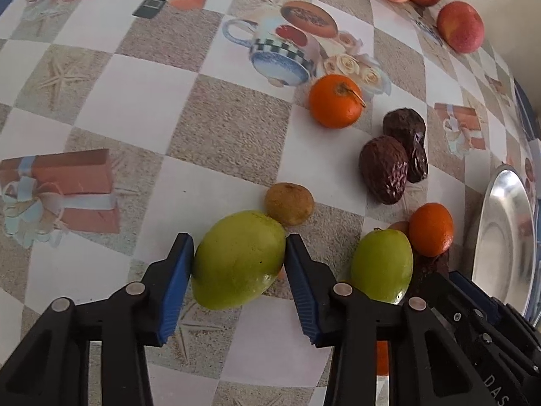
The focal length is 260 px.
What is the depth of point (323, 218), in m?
0.152
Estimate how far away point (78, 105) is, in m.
0.146
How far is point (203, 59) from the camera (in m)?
0.167
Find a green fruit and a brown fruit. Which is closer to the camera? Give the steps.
Green fruit: pixel (239, 257), depth ≈ 9.9 cm
Brown fruit: pixel (288, 202), depth ≈ 13.1 cm
Comparison: 9.9 < 13.1
Closer to the camera: green fruit
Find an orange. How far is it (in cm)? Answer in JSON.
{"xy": [431, 223], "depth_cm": 13.5}
